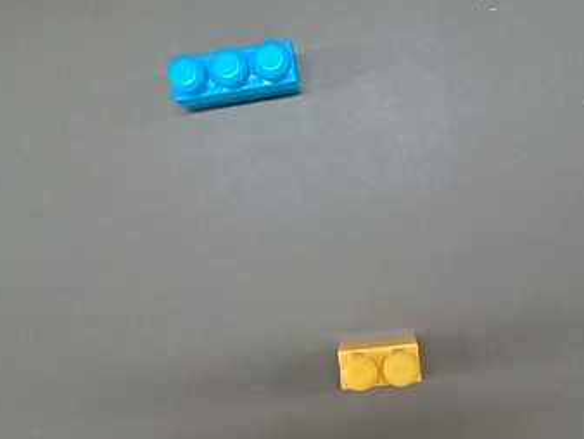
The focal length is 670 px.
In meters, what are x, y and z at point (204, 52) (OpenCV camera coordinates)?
(-0.069, -0.133, 0.555)

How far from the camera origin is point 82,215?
1.852ft

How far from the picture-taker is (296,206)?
54.9cm

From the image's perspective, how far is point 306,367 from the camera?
0.549 metres

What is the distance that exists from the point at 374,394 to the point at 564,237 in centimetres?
20.1

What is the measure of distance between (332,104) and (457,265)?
0.538 ft

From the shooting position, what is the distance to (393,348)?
1.677 ft

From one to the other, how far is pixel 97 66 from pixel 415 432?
15.67 inches

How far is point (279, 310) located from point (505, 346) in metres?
0.189

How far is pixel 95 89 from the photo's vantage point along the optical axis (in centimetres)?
56.3

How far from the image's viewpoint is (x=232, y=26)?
55.3 cm

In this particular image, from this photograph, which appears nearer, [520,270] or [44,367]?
[520,270]

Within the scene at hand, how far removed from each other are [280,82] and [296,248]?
5.16 inches

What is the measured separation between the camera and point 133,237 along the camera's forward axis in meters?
0.561

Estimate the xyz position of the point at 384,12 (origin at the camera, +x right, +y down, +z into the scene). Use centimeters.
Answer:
(7.4, -16.3, 54.3)

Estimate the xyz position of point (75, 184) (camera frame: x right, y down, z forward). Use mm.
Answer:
(-178, -28, 565)

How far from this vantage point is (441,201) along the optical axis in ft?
1.769

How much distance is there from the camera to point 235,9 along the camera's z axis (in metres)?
0.553

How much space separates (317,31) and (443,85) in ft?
0.358
